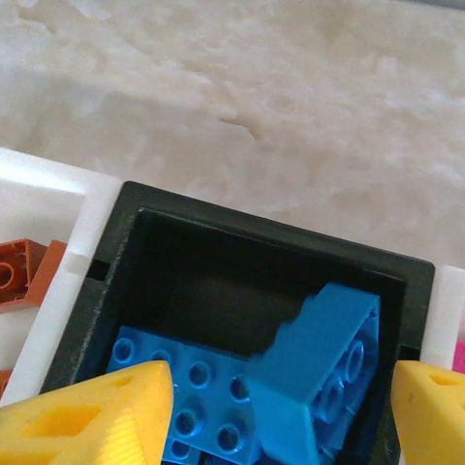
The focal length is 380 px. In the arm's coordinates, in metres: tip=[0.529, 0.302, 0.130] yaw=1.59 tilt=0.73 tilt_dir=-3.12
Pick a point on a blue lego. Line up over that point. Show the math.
Blue lego: pixel (309, 383)
Where the gripper would land: (282, 376)
Error right in the image ≈ 0.007 m
Error up in the image ≈ -0.002 m
Image right, in the arm's axes = (cos(yaw), sin(yaw)) = (cos(1.59), sin(1.59)) = (-0.019, 1.000)
Image up, in the arm's axes = (-sin(yaw), cos(yaw)) = (-1.000, -0.019)
Move = error right * image right + error up * image up = 0.007 * (-0.019, 1.000) + (-0.002) * (-1.000, -0.019) = (0.002, 0.007) m
Goal = tip + move = (0.529, 0.302) + (0.002, 0.007) = (0.531, 0.309) m
Length of the move = sqrt(0.002^2 + 0.007^2) = 0.007 m
Lined up before moving (within 0.02 m)? 0.007 < 0.02, so yes
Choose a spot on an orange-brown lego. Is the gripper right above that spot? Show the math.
Orange-brown lego: pixel (12, 273)
Where the gripper would land: (282, 376)
Error right in the image ≈ -0.135 m
Error up in the image ≈ 0.044 m
Image right, in the arm's axes = (cos(yaw), sin(yaw)) = (cos(1.59), sin(1.59)) = (-0.019, 1.000)
Image up, in the arm's axes = (-sin(yaw), cos(yaw)) = (-1.000, -0.019)
Move = error right * image right + error up * image up = -0.135 * (-0.019, 1.000) + 0.044 * (-1.000, -0.019) = (-0.041, -0.136) m
Goal = tip + move = (0.529, 0.302) + (-0.041, -0.136) = (0.488, 0.166) m
Length of the move = sqrt((-0.041)^2 + (-0.136)^2) = 0.142 m
Lined up (within 0.02 m)? 0.142 >= 0.02, so no
